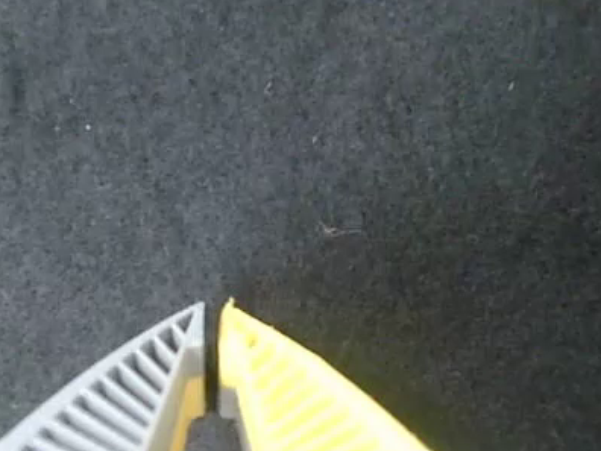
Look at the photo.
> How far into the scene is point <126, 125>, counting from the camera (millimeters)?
I'd say 141 millimeters.
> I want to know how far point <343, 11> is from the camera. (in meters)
About 0.138 meters.
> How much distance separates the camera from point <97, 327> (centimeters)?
Its depth is about 14.0 centimeters.
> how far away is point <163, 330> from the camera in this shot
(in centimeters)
About 11.7 centimeters from the camera.
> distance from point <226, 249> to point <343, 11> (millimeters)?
I get 53 millimeters.
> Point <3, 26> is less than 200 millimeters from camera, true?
Yes
